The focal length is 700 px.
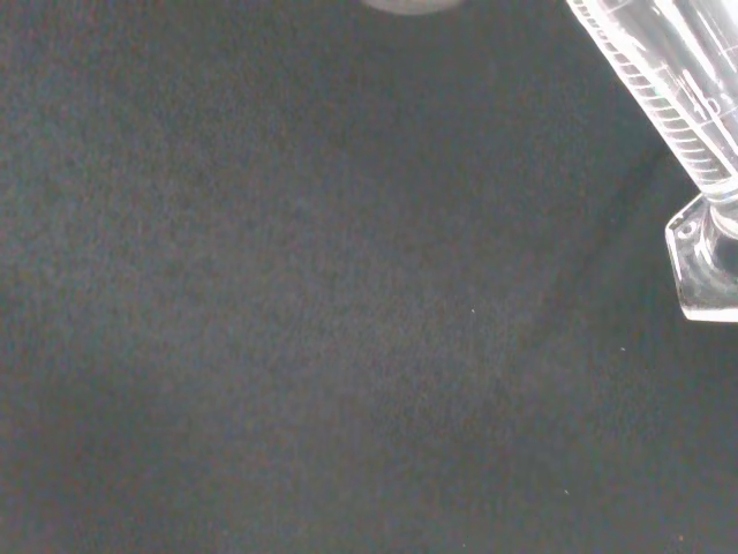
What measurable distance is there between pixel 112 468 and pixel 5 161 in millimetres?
132

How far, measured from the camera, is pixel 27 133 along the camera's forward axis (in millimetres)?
255

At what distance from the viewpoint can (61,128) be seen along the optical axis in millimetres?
256

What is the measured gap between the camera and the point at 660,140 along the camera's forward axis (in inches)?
11.39

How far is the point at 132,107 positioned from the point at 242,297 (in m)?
0.083

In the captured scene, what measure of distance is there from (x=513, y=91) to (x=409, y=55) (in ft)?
0.142

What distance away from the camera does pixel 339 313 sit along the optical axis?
29.3 centimetres

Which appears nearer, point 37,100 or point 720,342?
point 37,100

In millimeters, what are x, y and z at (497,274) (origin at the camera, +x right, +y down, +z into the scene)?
(53, -2, 298)

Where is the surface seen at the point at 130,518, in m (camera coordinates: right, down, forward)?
(-0.105, 0.105, 0.310)

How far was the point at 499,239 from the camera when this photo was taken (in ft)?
0.961

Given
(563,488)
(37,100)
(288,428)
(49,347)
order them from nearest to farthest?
(37,100), (49,347), (288,428), (563,488)

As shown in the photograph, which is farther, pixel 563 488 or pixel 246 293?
pixel 563 488

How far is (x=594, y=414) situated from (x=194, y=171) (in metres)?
0.208

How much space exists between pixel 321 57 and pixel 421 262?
0.090m

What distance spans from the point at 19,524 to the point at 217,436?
0.092m

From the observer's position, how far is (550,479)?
1.099 feet

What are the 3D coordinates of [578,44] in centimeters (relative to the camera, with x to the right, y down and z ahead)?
(7.9, -9.0, 27.2)

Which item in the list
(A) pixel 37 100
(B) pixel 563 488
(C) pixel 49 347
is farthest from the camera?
(B) pixel 563 488

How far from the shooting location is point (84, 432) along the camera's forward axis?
0.965 ft

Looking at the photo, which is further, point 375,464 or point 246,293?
point 375,464

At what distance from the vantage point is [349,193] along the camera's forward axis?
278 millimetres

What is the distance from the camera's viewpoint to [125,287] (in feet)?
0.910
